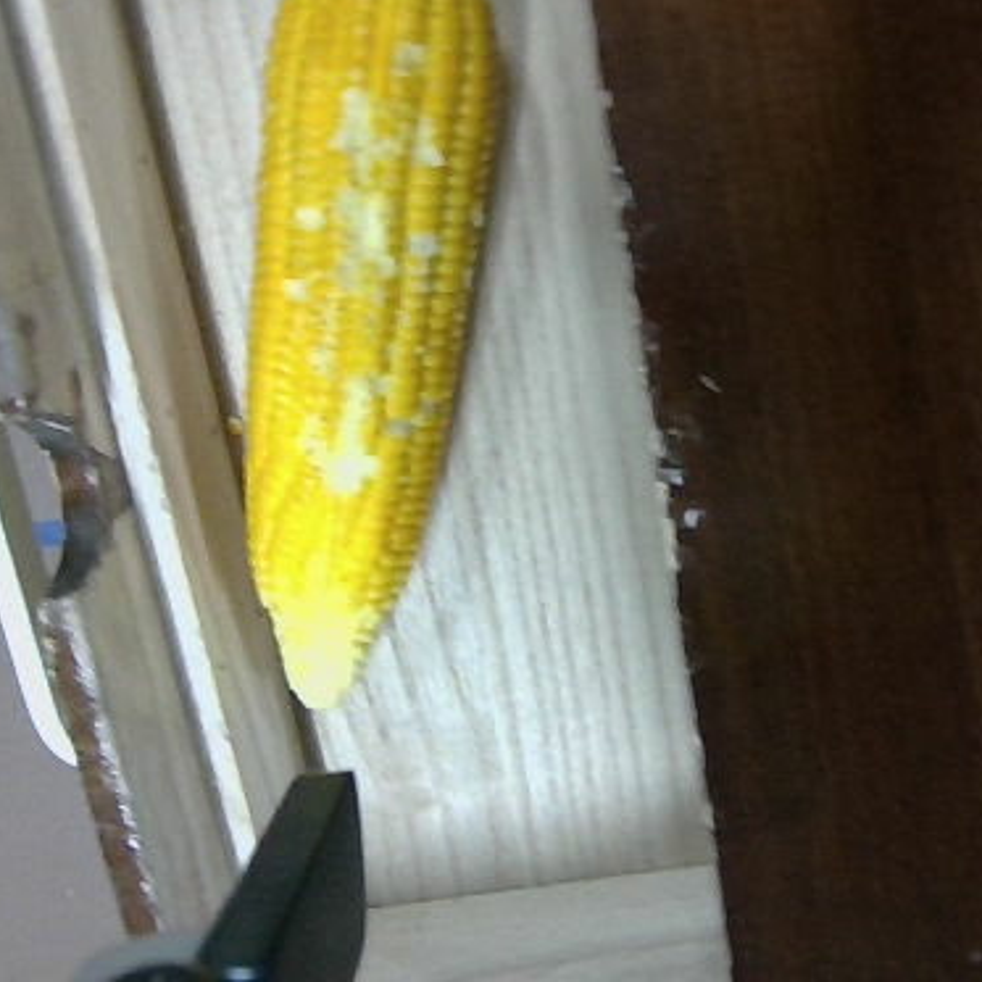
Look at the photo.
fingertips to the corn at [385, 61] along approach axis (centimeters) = 10.5
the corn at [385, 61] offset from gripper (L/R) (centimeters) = 6.4 left
